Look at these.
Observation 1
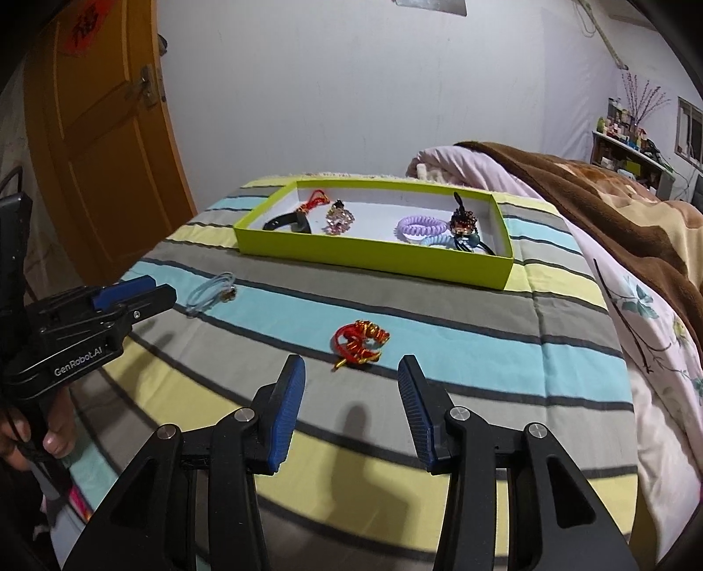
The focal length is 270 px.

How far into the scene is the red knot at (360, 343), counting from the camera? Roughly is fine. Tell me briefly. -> About 176 mm.
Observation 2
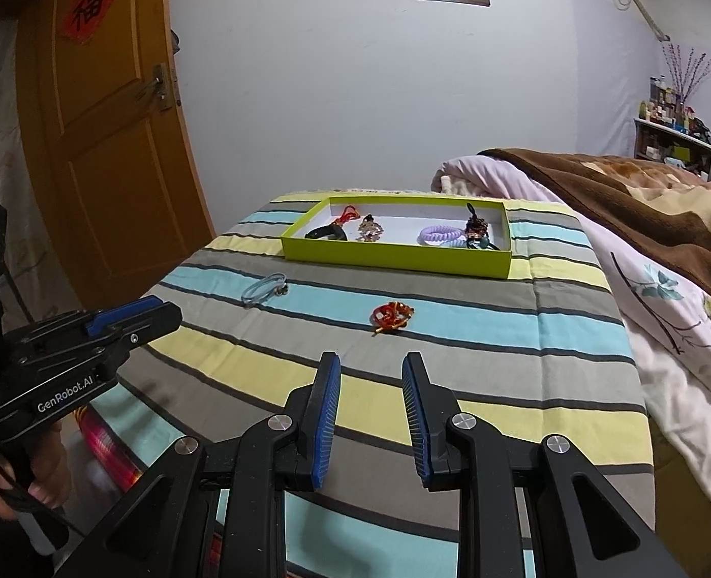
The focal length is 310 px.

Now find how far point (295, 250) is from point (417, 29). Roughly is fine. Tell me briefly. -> It comes to 1328 mm.
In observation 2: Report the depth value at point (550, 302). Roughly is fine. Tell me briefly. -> Point (550, 302) sits about 263 mm away.
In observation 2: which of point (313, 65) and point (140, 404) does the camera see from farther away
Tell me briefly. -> Point (313, 65) is more distant.
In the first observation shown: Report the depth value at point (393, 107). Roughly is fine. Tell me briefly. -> About 1069 mm from the camera.
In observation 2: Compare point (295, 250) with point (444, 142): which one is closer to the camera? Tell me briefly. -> Point (295, 250) is in front.
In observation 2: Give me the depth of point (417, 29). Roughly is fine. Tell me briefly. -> 1025 mm.
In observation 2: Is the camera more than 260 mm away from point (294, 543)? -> nope
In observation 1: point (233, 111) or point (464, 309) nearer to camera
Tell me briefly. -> Point (464, 309) is the nearer one.
